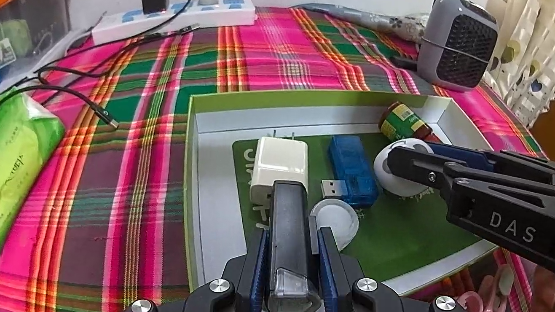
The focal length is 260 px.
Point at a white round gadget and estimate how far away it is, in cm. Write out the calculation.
Location: (338, 215)
Edges: (319, 201), (353, 237)
Span in pixels = sqrt((353 - 319)**2 + (237 - 201)**2) = 50 px
True span ~ 2.7 cm
Depth = focal length * true span / span in pixels = 260 * 2.7 / 50 = 14.0 cm
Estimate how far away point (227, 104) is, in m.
0.17
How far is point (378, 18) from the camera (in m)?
0.39
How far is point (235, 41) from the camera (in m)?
0.30
